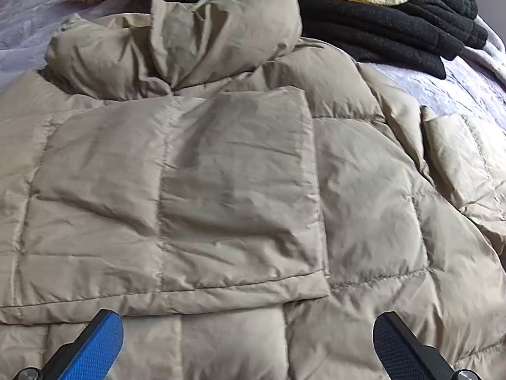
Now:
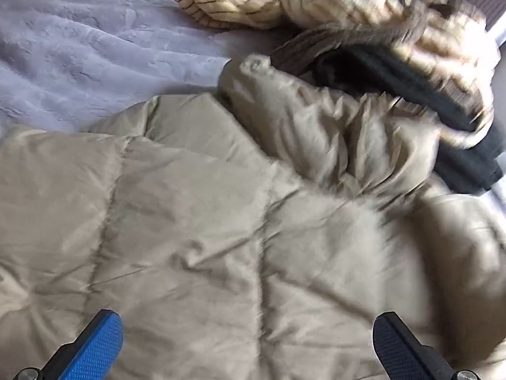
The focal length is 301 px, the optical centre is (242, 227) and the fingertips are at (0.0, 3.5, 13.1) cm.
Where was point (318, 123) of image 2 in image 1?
[108, 44]
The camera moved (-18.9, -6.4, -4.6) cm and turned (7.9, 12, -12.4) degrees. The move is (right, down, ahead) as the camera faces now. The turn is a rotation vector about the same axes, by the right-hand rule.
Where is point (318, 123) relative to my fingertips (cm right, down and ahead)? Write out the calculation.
Match in image 1: (108, 44)
Lens distortion: too large to triangulate
Estimated depth ≈ 25.1 cm
Right of the camera ≈ 6.8 cm
Down from the camera ≈ -9.2 cm
From the fingertips = (right, down, depth) - fingertips = (6.8, -9.2, 25.1) - (0.0, 3.5, 13.1) = (6.8, -12.7, 12.0) cm
Would the fingertips close on that exact spot? no
